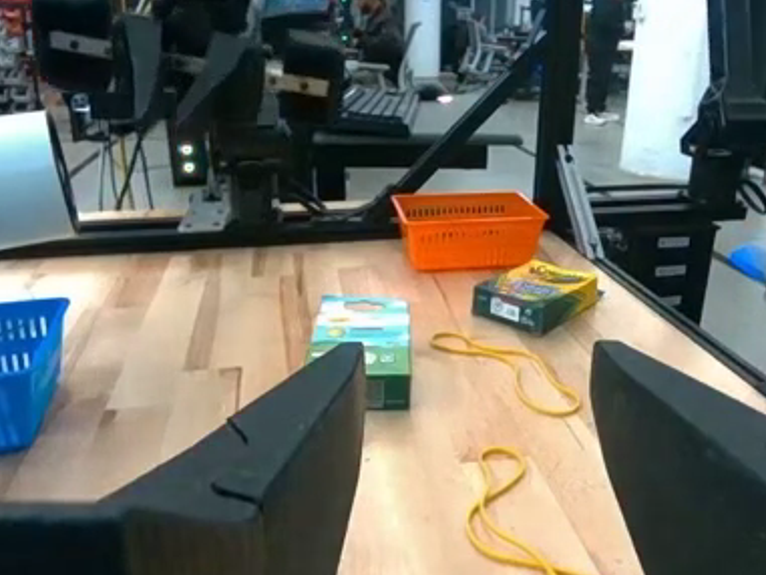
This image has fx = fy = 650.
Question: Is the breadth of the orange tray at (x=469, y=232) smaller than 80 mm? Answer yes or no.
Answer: No.

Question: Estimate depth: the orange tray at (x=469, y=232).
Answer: Approximately 0.680 m.

